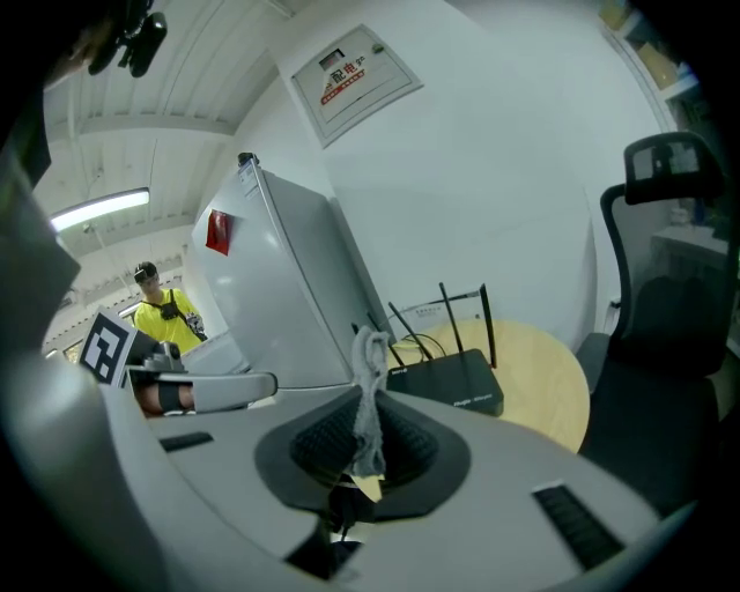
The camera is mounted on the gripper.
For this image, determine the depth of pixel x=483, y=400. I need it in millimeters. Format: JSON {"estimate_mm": 251}
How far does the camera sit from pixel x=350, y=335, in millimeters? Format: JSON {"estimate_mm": 733}
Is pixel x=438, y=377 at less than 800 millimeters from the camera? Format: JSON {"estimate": true}
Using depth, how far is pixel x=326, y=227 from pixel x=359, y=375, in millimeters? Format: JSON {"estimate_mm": 852}
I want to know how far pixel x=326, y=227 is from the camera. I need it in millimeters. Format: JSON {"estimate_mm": 839}
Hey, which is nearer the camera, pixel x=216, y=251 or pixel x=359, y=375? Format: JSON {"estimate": "pixel x=359, y=375"}
